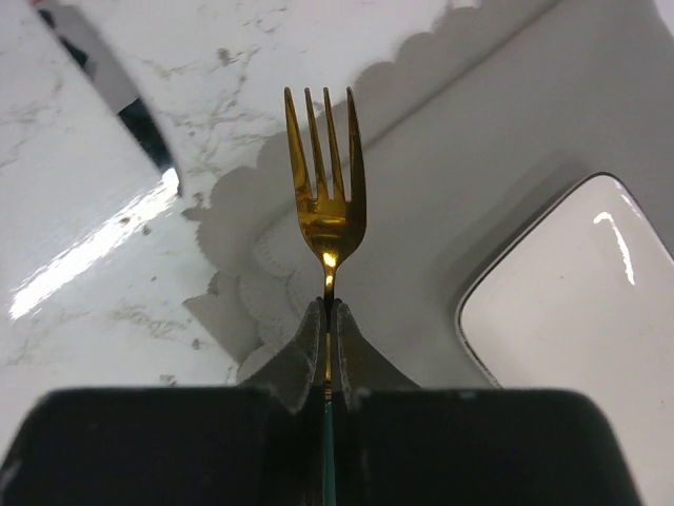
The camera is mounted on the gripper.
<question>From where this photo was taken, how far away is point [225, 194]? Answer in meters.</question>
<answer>It's roughly 0.222 meters from the lens.</answer>
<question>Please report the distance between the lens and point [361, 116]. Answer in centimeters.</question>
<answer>Roughly 25.3 centimeters from the viewpoint.</answer>
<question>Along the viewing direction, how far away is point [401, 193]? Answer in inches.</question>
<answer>The camera is 10.1 inches from point [401, 193].</answer>
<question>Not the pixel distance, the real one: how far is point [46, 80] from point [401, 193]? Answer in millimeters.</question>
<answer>They're about 206 millimeters apart.</answer>
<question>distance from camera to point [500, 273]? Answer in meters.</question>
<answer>It's roughly 0.250 meters from the lens.</answer>
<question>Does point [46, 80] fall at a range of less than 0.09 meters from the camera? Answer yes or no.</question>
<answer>No</answer>
